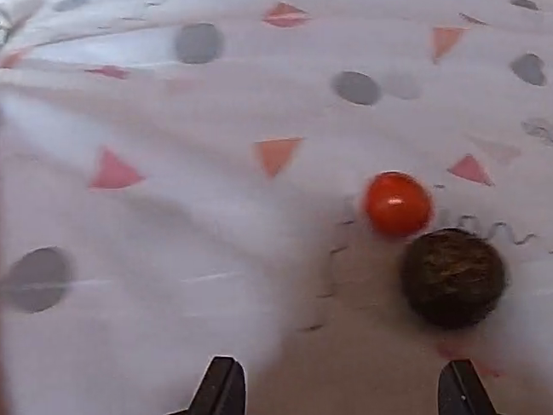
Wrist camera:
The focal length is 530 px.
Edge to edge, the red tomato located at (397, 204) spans 1.2 in.
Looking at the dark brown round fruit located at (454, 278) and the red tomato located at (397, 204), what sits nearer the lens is the dark brown round fruit.
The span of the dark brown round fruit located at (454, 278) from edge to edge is 1.6 in.
